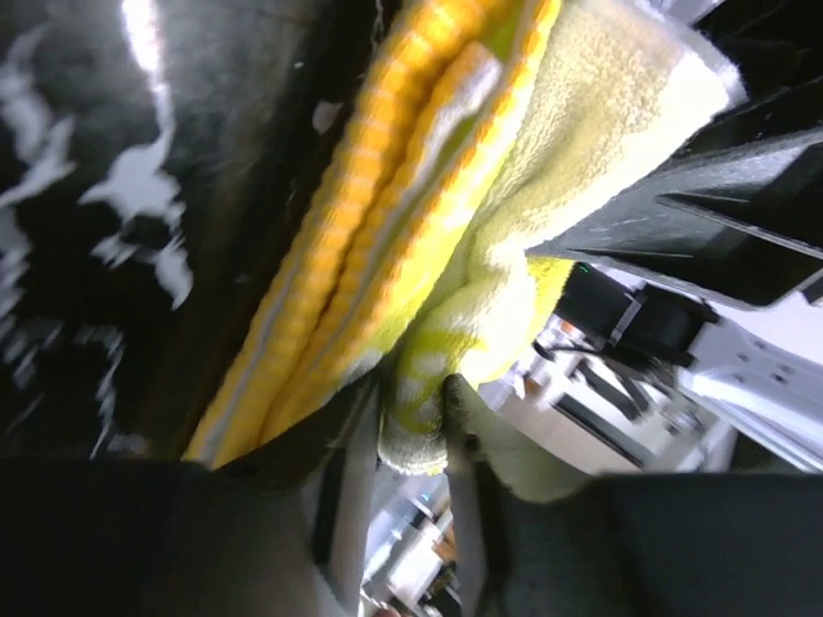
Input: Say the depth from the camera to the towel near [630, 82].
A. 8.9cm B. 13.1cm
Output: A
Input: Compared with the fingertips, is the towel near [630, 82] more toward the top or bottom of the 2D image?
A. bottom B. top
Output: B
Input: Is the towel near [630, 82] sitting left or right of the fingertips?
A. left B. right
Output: B
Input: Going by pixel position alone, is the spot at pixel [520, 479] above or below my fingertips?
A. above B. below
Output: B
